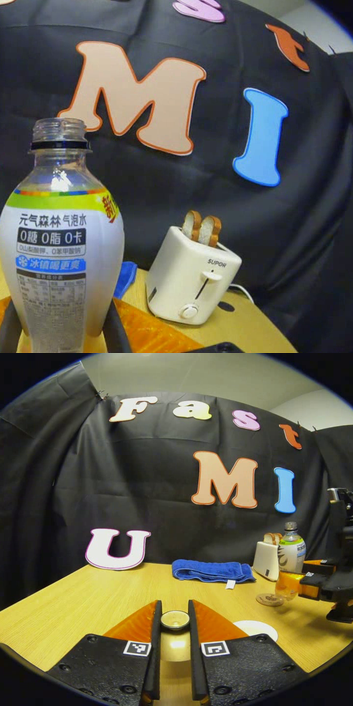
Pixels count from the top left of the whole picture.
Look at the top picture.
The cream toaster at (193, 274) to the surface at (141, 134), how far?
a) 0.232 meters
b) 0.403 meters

b

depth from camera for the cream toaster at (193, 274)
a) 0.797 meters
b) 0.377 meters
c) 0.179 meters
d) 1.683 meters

b

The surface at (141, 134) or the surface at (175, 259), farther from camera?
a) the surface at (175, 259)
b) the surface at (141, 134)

b

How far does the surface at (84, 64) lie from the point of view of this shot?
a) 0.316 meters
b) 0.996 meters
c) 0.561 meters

c

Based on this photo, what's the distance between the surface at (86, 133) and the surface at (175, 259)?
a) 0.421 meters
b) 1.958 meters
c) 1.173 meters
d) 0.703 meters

a

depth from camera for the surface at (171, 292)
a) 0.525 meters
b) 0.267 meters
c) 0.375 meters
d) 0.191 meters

c

